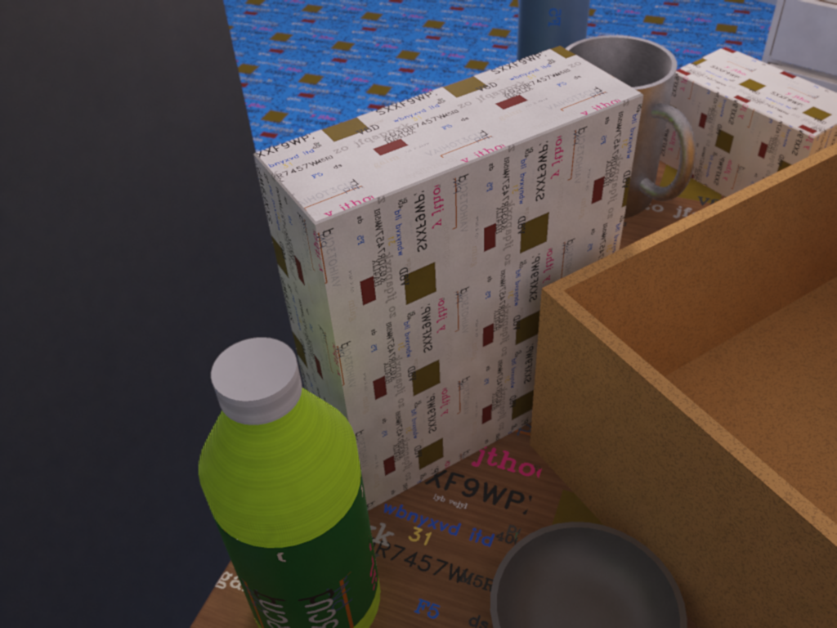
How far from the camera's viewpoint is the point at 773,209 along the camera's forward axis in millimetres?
445

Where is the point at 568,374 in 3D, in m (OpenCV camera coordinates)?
(0.072, 0.029, 0.393)

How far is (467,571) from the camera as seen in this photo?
41.1 centimetres

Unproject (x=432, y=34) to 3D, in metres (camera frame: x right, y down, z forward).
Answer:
(0.046, -0.902, 2.651)

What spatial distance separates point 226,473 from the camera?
0.990 ft

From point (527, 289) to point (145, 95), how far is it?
47.7 cm

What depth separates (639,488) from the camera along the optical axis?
379 millimetres

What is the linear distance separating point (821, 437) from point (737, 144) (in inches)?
9.19

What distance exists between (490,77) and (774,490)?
21.2 cm

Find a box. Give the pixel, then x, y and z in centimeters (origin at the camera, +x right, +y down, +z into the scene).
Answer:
[445,251], at (1.1, -2.7, 35.0)

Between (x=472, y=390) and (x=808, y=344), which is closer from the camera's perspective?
(x=472, y=390)

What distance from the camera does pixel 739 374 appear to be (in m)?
0.491

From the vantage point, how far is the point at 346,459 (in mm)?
316

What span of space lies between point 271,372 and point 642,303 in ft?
0.721

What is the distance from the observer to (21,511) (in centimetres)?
69.9

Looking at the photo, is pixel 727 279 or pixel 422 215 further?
pixel 727 279

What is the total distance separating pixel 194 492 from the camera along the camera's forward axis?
96.5 centimetres

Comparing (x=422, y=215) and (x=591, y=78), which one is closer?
(x=422, y=215)
